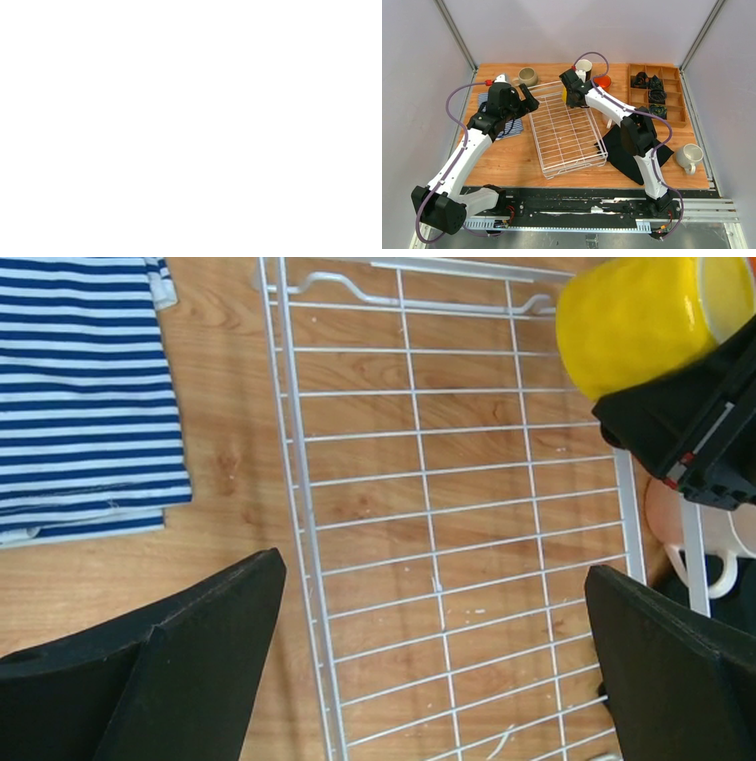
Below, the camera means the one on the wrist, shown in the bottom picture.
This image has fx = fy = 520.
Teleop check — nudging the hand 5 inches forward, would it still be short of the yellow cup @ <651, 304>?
yes
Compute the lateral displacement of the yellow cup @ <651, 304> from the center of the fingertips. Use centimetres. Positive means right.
11.0
